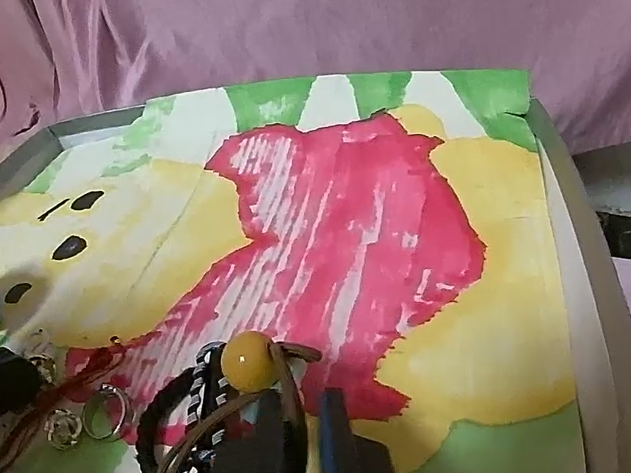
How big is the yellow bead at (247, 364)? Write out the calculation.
Real size: about 1.7 cm
Edges: (242, 332), (252, 392)
Size in the image = sqrt((252 - 242)^2 + (392 - 332)^2) = 61 px
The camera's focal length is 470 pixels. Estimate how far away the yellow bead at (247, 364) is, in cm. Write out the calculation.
Distance = focal length * real size / size in the image = 470 * 1.7 / 61 = 13.1 cm
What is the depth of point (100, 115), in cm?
30.9
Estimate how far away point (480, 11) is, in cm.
67.0
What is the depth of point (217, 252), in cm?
21.4
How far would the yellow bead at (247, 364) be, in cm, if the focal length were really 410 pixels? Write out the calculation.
Distance = focal length * real size / size in the image = 410 * 1.7 / 61 = 11.4 cm
